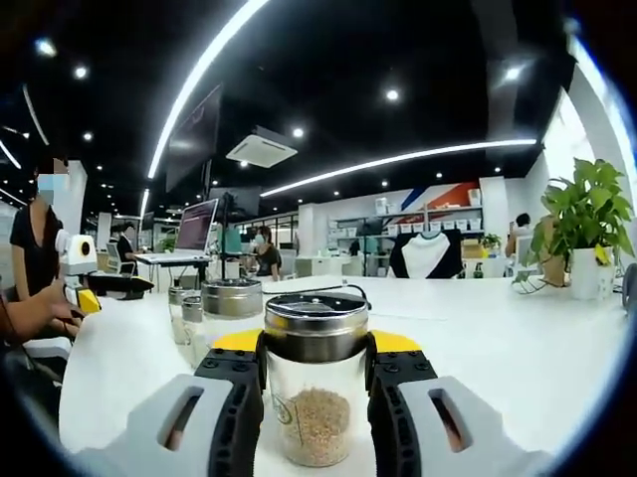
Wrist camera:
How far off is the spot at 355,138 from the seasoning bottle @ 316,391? 3.92 m
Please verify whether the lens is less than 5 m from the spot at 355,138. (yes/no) Yes
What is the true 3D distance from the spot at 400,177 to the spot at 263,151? 3.60 m
